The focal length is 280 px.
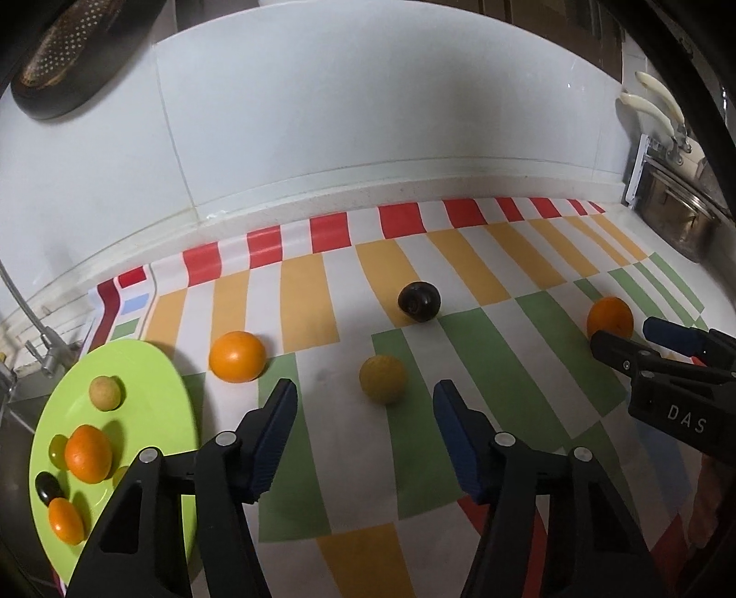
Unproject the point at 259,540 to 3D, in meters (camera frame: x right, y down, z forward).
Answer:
(-0.052, 0.112, 0.098)

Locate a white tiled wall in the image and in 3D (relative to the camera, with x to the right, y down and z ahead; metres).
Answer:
(368,138), at (0.004, -0.171, 0.240)

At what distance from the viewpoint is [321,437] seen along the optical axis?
14.0 cm

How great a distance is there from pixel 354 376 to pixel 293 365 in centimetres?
4.0

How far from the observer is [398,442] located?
136mm

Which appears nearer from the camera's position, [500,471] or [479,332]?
[500,471]

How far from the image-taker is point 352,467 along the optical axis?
12.7 cm

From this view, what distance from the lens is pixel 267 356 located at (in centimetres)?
18.0

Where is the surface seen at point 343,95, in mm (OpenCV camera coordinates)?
(-19, -199, 203)

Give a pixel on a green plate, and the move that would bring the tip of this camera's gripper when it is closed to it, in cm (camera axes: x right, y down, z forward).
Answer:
[152,405], offset (-13.9, 2.6, 0.9)

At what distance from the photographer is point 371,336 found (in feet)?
0.613

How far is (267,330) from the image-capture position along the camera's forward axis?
0.196 meters

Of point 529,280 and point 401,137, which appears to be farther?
point 401,137

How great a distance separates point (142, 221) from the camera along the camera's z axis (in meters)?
0.220

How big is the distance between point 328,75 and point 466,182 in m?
0.188

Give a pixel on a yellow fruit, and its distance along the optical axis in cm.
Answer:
[382,379], 14.2 cm

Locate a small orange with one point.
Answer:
[238, 357]

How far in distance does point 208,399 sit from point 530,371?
0.208m

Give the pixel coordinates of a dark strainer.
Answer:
(69, 50)

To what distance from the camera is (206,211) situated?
0.798ft

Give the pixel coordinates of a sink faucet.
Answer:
(57, 354)

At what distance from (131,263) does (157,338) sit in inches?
4.42

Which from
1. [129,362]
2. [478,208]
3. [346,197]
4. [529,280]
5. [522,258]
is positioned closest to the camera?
[129,362]
